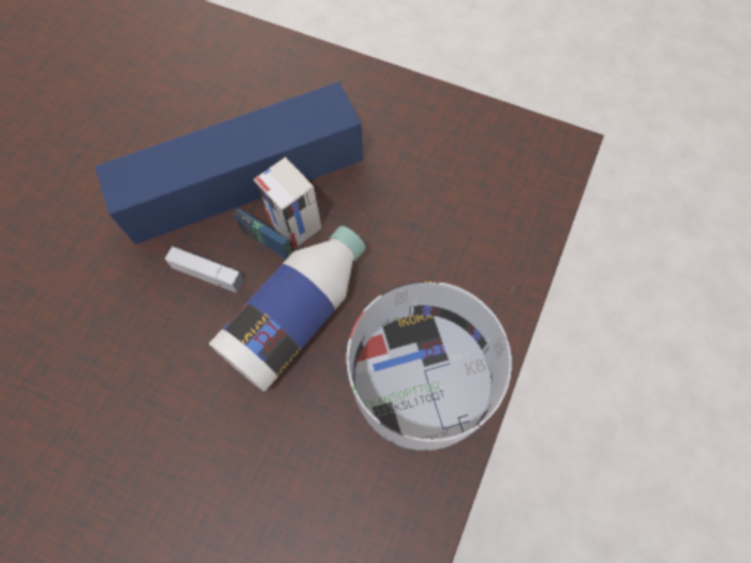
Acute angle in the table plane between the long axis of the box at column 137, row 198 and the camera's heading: 68°
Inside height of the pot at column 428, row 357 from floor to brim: 7 cm
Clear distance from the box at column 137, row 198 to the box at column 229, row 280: 3 cm
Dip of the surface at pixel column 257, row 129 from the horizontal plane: 0°
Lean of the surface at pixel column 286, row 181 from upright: 90°
